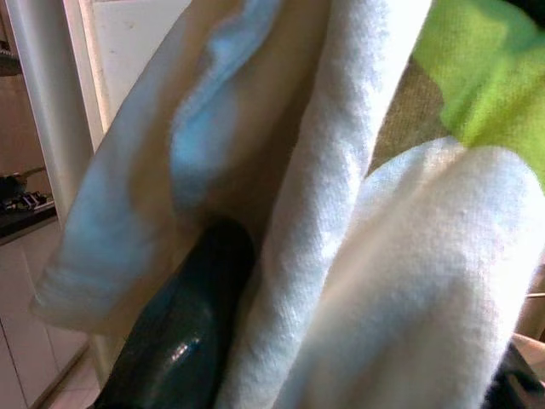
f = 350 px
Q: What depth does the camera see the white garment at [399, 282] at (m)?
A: 0.059
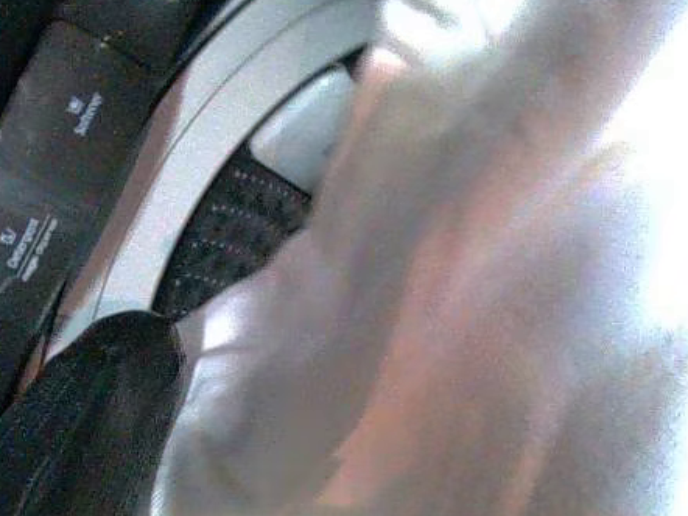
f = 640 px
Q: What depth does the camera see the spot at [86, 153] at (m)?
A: 0.335
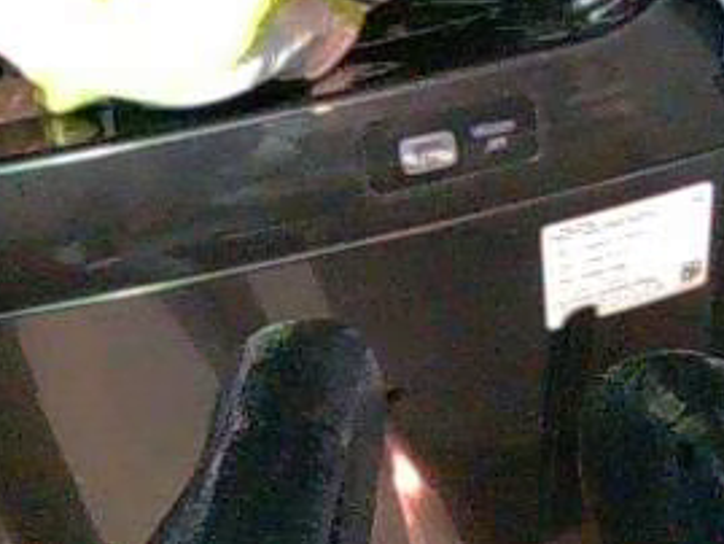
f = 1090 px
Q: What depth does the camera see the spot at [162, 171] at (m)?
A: 0.327
